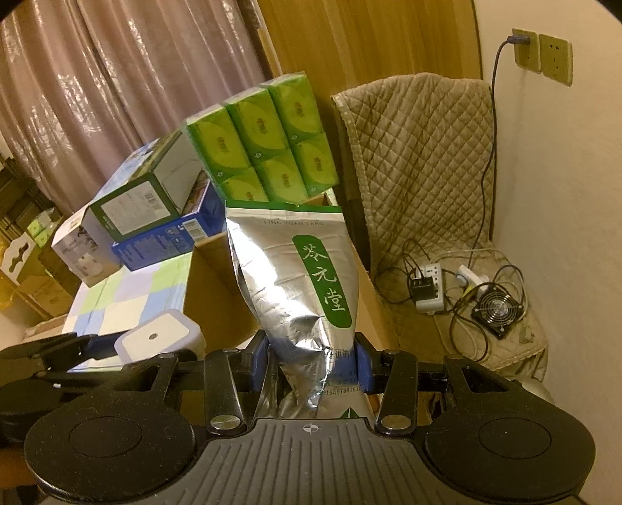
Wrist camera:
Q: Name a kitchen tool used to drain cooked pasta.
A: A colander
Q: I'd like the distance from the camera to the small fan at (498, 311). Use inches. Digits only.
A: 24.0
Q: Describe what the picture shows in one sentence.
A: A black gripper is around a shiny packet in a cluttered room, with boxes and a checked surface to the left and a covered chair holding tangled electronics to the right.
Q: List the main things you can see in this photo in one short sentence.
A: There is a silver foil pouch, a stack of green packs, several boxes, a chair with a quilted cover, a power strip, a small black fan, cables, a curtain and wall sockets.
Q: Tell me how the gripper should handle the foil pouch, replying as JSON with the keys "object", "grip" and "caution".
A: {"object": "foil pouch", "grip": "close gently on both sides of the pouch", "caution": "avoid squeezing hard, as the thin packaging could crumple or tear"}
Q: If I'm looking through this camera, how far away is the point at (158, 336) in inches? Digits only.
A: 7.4
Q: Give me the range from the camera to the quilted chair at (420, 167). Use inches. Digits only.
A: 25.4
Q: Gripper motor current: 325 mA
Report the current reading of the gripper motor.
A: The gripper motor current is 325 mA.
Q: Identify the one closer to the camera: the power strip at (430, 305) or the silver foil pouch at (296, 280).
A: silver foil pouch
